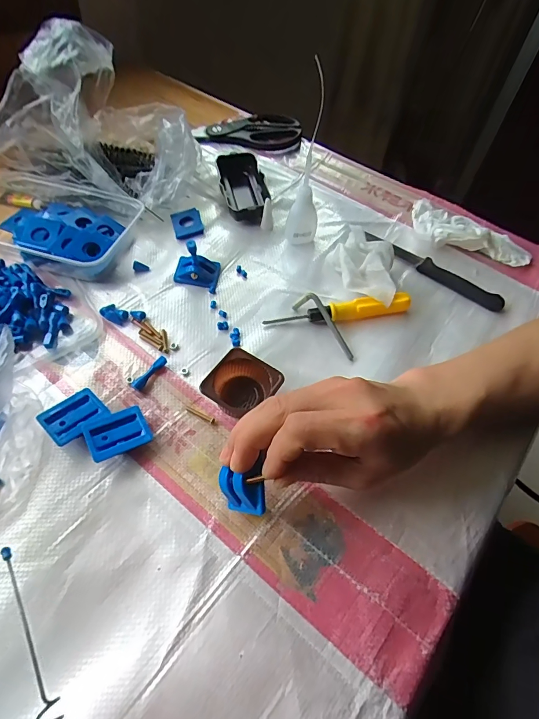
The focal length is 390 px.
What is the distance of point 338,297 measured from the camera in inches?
16.13

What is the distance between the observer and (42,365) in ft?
1.153

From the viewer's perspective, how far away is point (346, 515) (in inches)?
11.25

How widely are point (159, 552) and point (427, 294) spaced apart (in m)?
0.352

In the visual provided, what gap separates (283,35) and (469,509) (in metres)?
1.117

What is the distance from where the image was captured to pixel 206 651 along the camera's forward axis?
0.777ft

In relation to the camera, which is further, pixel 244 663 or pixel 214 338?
pixel 214 338

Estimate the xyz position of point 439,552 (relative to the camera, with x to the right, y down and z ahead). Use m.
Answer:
(0.119, 0.135, 0.273)

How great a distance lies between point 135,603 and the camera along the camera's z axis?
25.4 cm

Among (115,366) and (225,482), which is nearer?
(225,482)

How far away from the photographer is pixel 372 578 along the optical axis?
0.863 ft

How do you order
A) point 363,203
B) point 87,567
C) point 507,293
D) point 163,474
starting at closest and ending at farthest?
point 87,567 → point 163,474 → point 507,293 → point 363,203

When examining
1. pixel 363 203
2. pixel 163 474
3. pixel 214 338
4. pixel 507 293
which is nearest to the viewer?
pixel 163 474

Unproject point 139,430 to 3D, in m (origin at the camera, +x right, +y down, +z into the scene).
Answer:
(-0.103, 0.056, 0.309)

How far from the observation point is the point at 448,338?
0.385m

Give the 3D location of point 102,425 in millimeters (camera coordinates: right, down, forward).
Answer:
(-130, 51, 305)

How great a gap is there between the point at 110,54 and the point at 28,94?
10.7 centimetres

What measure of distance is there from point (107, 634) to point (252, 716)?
0.099m

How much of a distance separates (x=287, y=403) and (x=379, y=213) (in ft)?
1.180

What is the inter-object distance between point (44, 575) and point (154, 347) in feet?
0.627

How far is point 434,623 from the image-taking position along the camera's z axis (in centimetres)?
25.3

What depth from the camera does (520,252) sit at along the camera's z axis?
0.455m

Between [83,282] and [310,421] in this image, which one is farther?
[83,282]
